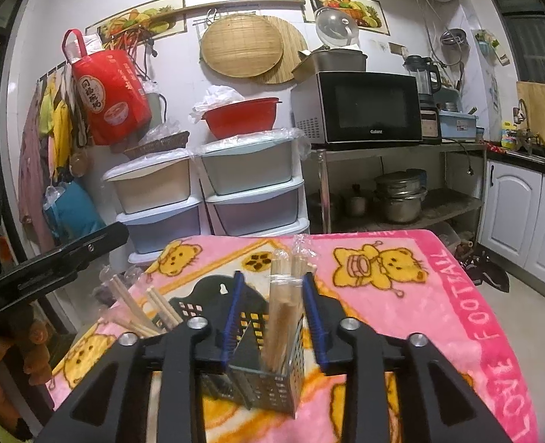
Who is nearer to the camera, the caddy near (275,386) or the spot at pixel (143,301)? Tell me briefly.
The caddy near (275,386).
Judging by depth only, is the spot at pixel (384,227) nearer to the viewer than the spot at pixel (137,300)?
no
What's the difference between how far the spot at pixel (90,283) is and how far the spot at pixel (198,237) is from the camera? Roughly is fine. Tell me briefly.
Approximately 0.25m.
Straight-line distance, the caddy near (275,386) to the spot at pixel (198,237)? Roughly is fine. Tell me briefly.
Estimated: 0.61m.
